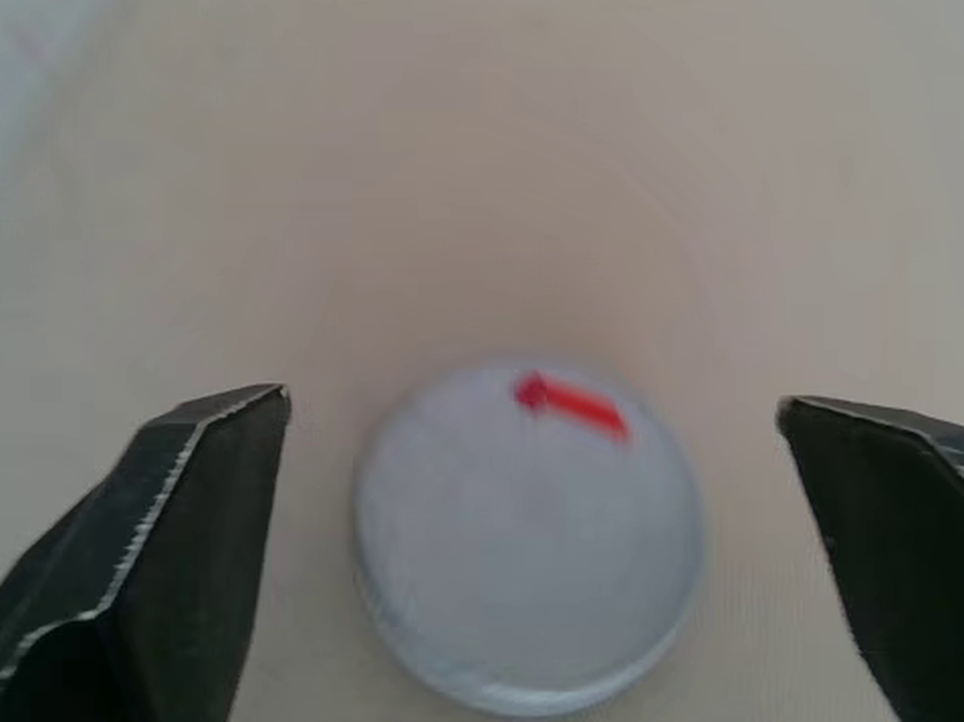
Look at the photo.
The flat grey cap: how wide? Measure in centimeters. Roughly is fine.
5 cm

How far away from the viewer does the flat grey cap sit? Measure in centimeters. Roughly is fine.
12 cm

